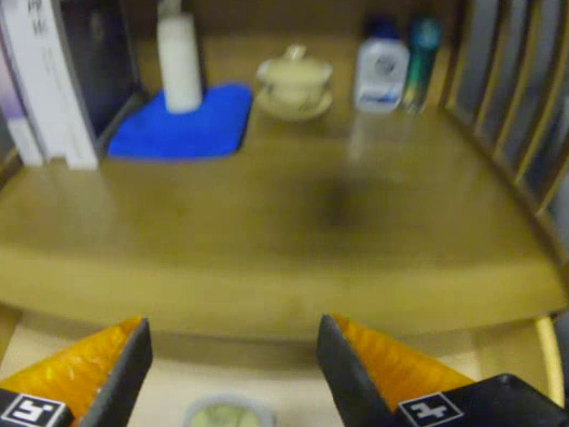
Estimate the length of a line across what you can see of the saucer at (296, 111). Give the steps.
True span ≈ 8.8 cm
Edge pixels: (255, 103), (329, 107)
Span in pixels = √((329 - 255)² + (107 - 103)²) = 74 px
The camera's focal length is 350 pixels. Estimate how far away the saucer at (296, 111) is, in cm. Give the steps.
Distance = focal length × true span / span in pixels = 350 × 8.8 / 74 = 41.6 cm
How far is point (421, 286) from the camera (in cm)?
19.7
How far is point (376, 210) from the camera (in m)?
0.262
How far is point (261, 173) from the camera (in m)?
0.314
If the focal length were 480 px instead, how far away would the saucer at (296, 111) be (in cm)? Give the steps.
Distance = focal length × true span / span in pixels = 480 × 8.8 / 74 = 57.1 cm
